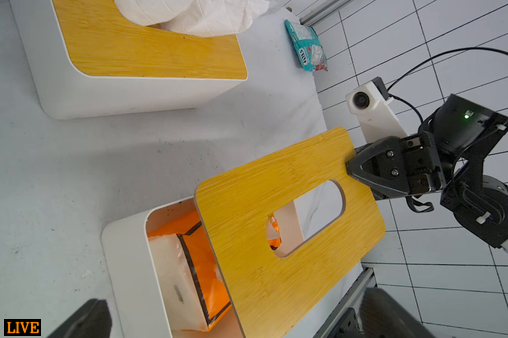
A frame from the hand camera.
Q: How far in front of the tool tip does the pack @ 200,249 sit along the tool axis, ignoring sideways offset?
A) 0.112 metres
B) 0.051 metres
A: A
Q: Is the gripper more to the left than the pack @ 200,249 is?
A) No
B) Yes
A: A
